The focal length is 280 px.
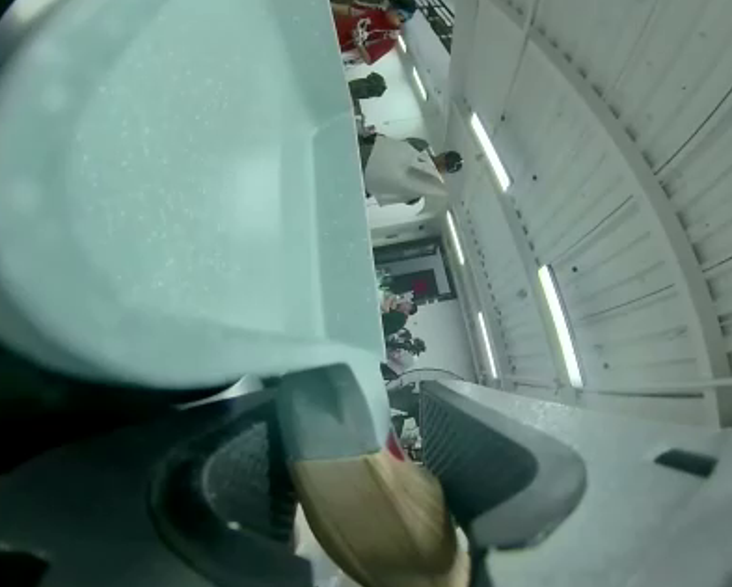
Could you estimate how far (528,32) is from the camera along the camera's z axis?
175.8cm

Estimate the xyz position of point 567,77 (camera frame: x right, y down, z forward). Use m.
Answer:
(1.656, -1.678, 1.580)

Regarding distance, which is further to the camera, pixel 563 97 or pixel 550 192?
pixel 550 192

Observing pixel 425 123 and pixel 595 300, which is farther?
pixel 425 123

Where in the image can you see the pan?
(164, 151)

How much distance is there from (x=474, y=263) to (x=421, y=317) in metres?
1.305

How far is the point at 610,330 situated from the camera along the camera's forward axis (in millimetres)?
2096

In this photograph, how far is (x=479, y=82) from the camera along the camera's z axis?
10.412 feet

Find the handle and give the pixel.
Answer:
[388, 532]

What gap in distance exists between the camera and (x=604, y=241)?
1966 mm

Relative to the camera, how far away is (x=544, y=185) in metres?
2.626

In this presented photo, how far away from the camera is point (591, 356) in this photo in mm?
2424

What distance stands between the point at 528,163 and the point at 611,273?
5.327ft

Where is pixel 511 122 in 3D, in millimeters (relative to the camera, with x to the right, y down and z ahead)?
(1832, -2074, 2870)

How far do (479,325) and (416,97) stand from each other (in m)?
4.196

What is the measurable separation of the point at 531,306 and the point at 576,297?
1027 mm

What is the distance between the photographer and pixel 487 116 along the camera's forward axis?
3.351 meters

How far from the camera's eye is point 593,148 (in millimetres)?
1759

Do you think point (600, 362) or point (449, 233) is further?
point (449, 233)
